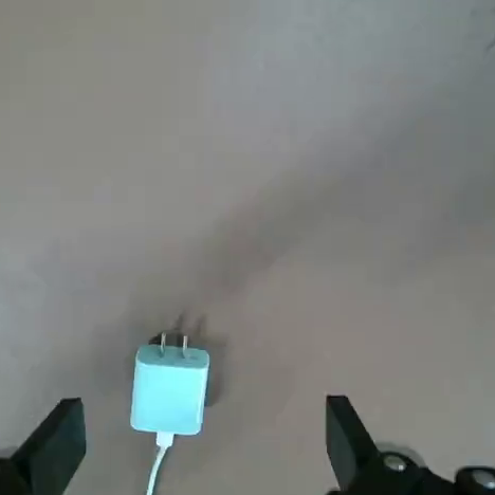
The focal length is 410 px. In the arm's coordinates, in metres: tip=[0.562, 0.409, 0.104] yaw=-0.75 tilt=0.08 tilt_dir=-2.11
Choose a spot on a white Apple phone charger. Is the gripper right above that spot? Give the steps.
White Apple phone charger: at (169, 389)
Going straight down, the gripper lands at: (214, 314)
Error right in the image ≈ -0.026 m
Error up in the image ≈ -0.035 m
Image right, in the arm's axes = (cos(yaw), sin(yaw)) = (cos(-0.75), sin(-0.75)) = (0.732, -0.682)
Image up, in the arm's axes = (-sin(yaw), cos(yaw)) = (0.682, 0.732)
Move = error right × image right + error up × image up = -0.026 × (0.732, -0.682) + (-0.035) × (0.682, 0.732) = (-0.043, -0.008) m
New position = tip + move = (0.562, 0.409) + (-0.043, -0.008) = (0.519, 0.401) m
Length of the move = √((-0.043)² + (-0.008)²) = 0.044 m
Lined up (within 0.02 m)? 0.044 ≥ 0.02, so no
